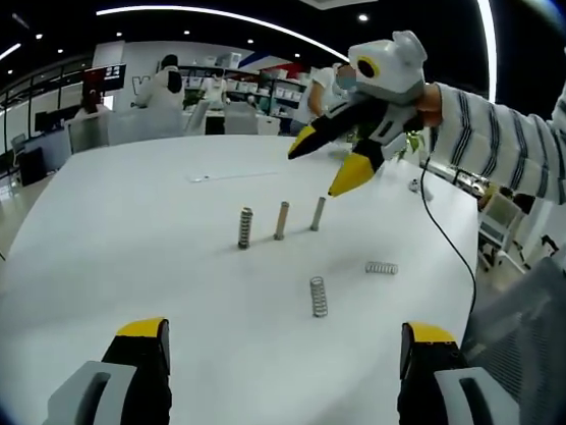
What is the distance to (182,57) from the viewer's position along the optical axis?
159.45 inches

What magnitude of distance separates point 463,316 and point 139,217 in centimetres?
55.0

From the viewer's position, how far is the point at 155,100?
1.851m

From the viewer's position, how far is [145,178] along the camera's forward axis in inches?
17.85

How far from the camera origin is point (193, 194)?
0.418m

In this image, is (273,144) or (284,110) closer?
(273,144)

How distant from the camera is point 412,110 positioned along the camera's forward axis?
183 mm

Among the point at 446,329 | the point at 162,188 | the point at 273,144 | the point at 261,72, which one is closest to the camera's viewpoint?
the point at 446,329

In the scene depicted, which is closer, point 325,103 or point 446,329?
point 446,329

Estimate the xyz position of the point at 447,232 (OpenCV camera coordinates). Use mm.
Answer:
(463, 50, 479)

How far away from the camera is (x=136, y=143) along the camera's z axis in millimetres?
784

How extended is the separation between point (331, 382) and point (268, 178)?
19.13 inches

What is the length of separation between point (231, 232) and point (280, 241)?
0.075 m

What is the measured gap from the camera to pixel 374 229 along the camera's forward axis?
16.18 inches

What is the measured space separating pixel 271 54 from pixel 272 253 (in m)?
6.718

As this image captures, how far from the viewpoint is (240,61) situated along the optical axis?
5018 millimetres

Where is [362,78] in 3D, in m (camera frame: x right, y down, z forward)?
(0.088, -0.153, 0.199)
